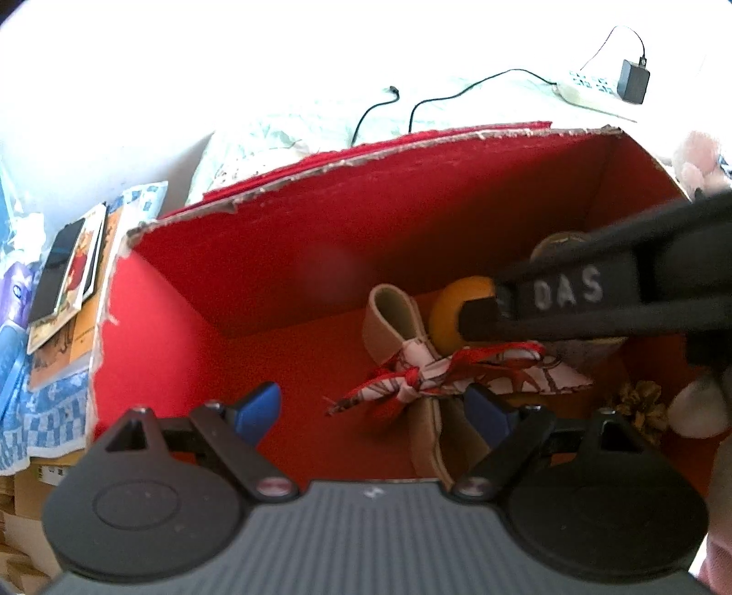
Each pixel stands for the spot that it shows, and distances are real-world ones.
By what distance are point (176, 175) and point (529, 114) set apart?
0.583 metres

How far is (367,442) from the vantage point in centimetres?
19.8

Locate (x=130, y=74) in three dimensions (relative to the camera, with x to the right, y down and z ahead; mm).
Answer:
(-378, -351, 324)

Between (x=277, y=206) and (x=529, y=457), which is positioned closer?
(x=529, y=457)

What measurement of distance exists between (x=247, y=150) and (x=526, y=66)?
1.629ft

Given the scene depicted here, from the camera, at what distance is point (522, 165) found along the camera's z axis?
0.163m

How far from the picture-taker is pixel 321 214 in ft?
0.544

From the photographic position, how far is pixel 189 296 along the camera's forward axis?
192mm

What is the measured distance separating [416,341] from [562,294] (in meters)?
0.123

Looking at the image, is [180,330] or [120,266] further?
[180,330]

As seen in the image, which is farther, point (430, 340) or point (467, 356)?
point (430, 340)

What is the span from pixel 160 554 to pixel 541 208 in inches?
9.24

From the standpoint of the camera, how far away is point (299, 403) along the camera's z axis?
0.711ft

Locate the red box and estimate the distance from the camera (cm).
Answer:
[256,256], 17.9 cm

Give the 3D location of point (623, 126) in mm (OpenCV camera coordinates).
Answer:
(371, -268, 359)

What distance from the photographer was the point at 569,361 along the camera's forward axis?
169 mm

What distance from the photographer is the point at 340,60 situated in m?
0.419

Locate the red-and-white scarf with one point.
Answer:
(462, 378)

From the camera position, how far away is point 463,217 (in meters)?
0.189

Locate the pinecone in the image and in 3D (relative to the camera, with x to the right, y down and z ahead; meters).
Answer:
(638,405), at (0.152, 0.059, 0.149)
